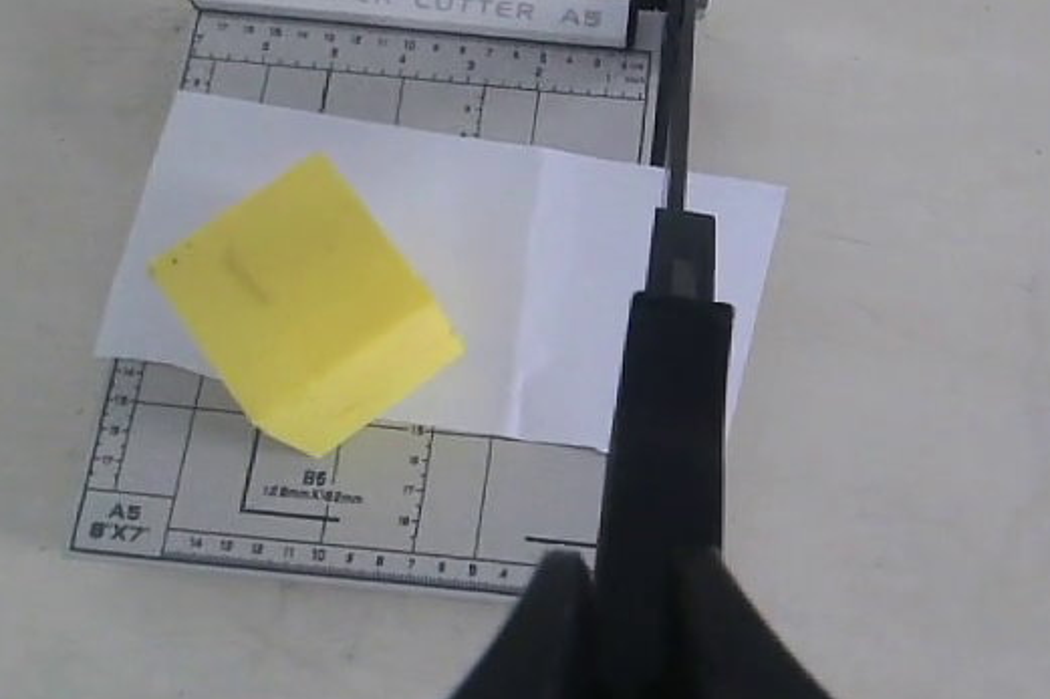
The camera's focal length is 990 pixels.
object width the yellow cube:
5.9 centimetres
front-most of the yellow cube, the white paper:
the yellow cube
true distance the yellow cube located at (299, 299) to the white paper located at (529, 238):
9.2 centimetres
